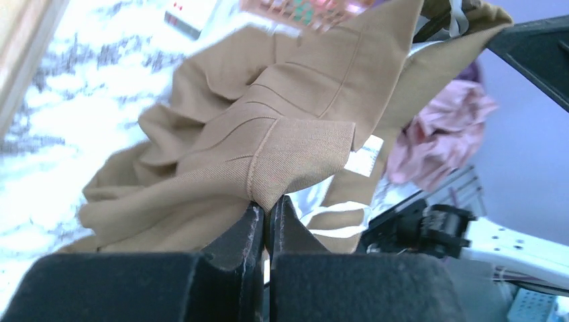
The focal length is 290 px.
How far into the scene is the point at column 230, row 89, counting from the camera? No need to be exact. About 0.39 m.
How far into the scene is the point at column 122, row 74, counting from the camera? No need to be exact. About 0.40 m.
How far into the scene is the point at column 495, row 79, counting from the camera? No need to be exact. About 0.64 m.
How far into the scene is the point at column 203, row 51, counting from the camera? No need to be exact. About 0.40 m.
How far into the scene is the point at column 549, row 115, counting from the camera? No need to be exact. About 0.58 m.
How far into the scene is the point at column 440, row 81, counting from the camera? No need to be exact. About 0.19 m.
